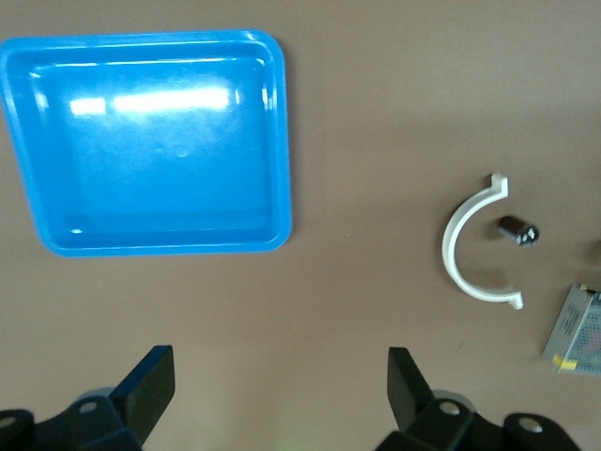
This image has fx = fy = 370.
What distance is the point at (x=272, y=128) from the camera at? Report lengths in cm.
44.8
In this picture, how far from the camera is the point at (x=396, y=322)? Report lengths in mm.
555
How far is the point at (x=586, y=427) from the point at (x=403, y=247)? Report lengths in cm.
48.2
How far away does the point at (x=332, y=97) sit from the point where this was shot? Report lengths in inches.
17.8
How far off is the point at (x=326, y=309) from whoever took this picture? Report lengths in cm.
54.5
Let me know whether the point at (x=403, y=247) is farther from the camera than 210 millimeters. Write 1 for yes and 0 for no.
1
